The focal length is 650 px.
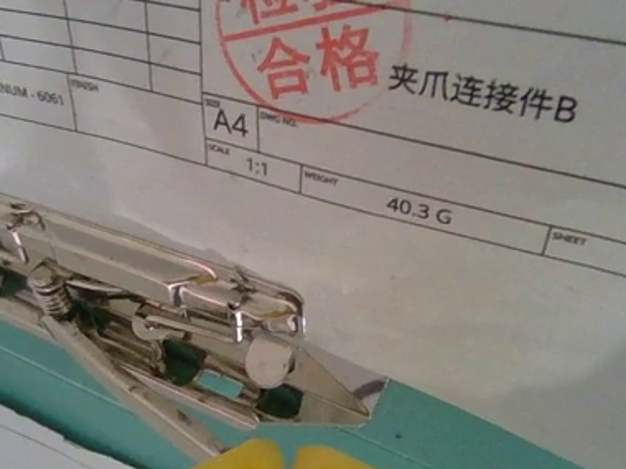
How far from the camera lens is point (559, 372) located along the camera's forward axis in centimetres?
9.0

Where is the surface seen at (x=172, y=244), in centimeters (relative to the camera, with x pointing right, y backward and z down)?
(-2.3, -10.5, 0.2)

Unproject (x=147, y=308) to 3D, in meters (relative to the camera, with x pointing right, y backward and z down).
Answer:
(-0.029, -0.114, 0.013)

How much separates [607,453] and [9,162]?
0.11m

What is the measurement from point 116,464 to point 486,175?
0.12 meters

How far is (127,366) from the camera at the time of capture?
4.81 inches

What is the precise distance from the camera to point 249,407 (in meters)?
0.12

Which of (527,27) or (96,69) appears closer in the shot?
(527,27)

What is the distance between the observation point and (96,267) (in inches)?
4.54

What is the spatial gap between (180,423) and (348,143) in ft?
0.24

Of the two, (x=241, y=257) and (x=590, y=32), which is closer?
(x=590, y=32)

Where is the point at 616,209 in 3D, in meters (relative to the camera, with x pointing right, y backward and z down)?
(0.034, -0.074, -0.003)

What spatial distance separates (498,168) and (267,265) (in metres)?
0.04

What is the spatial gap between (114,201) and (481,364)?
63 millimetres

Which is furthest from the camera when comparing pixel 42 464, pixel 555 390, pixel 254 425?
pixel 42 464

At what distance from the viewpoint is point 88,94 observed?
0.327 feet

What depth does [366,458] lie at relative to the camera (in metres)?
0.12

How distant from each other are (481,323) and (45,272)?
81 millimetres

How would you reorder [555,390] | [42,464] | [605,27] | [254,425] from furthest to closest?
[42,464] → [254,425] → [555,390] → [605,27]

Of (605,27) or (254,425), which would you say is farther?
(254,425)

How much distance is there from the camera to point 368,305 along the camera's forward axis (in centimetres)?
9.8

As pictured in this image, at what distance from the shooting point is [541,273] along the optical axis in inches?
3.26

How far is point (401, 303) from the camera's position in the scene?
9.5 cm
